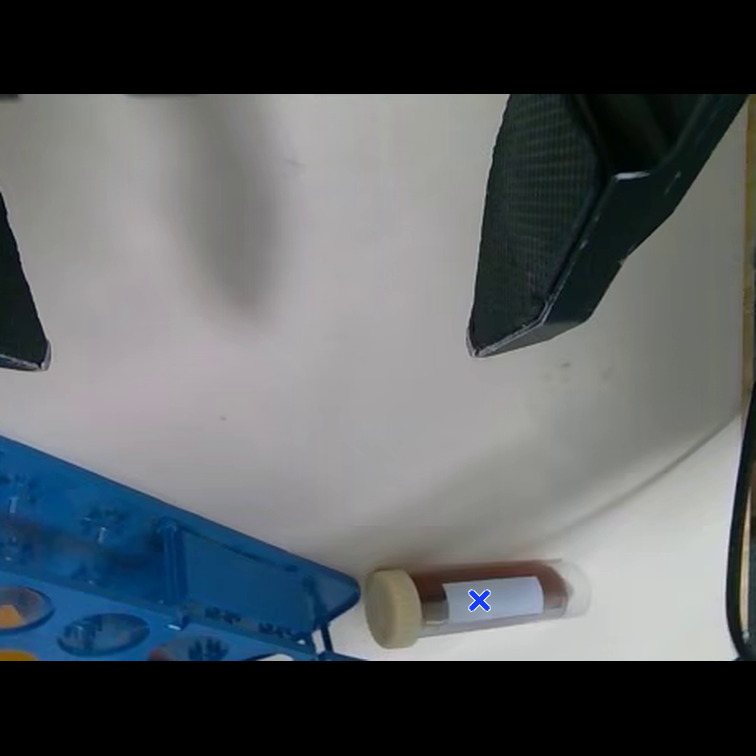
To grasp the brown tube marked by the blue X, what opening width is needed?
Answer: 1.2 inches
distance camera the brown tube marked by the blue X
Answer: 11.3 inches
